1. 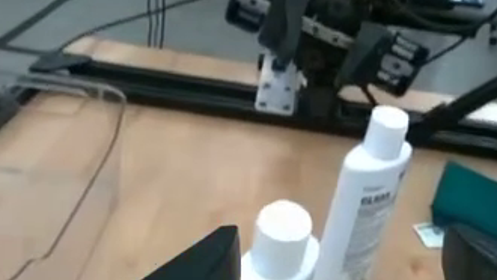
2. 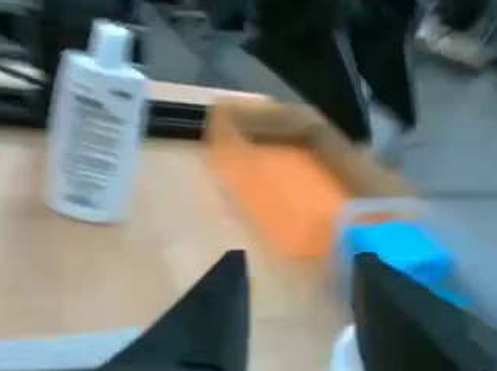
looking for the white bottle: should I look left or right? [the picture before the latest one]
right
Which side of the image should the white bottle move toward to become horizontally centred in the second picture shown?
right
